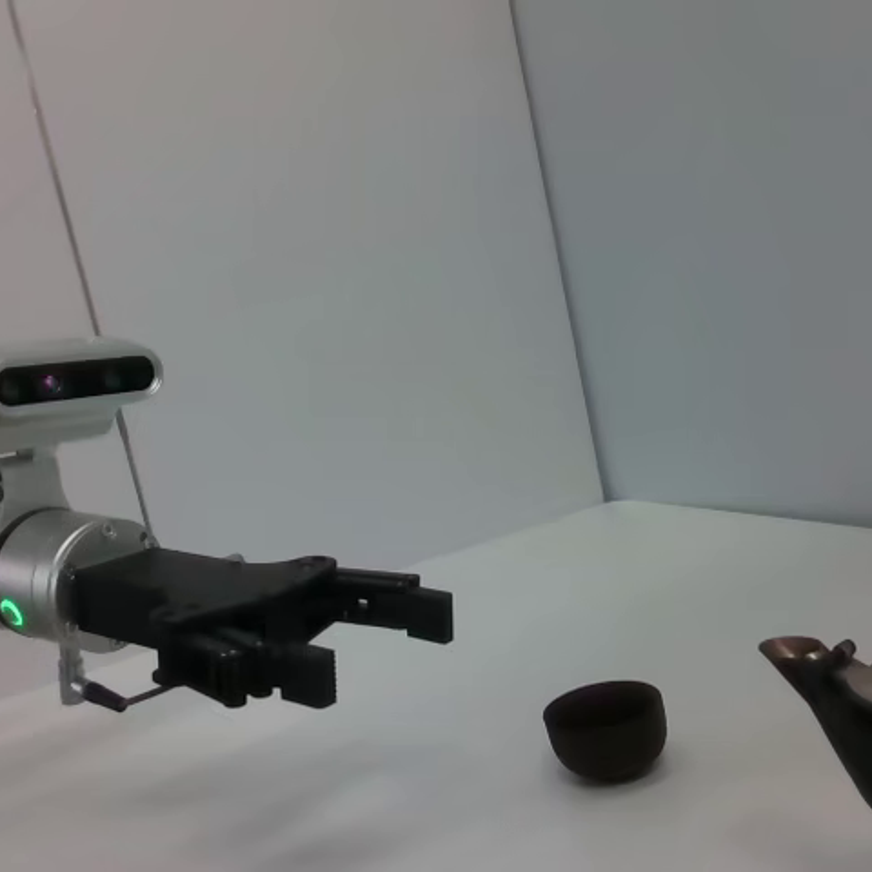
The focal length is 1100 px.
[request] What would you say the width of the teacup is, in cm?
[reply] 4.8cm.
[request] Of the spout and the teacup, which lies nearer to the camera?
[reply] The spout.
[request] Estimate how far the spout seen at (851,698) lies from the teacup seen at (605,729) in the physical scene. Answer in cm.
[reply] 17.5cm.
